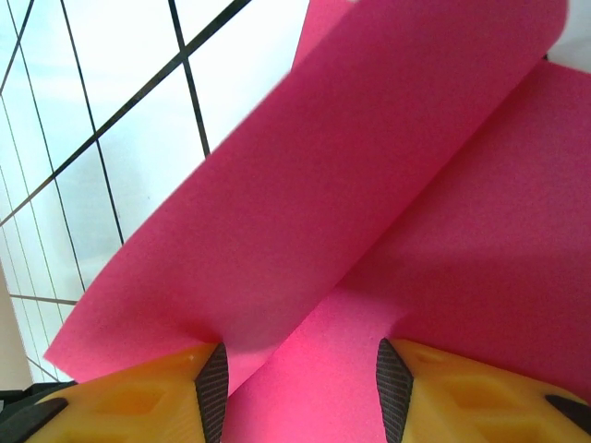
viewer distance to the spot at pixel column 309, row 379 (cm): 10.6
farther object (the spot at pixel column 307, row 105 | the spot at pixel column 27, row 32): spot at pixel column 27, row 32
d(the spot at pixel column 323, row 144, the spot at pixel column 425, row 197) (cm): 2.5
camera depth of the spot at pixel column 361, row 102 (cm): 6.6
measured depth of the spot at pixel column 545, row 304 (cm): 6.7
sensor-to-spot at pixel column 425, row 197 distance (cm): 7.7
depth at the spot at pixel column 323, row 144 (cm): 6.9
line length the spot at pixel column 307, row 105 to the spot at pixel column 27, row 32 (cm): 28.1
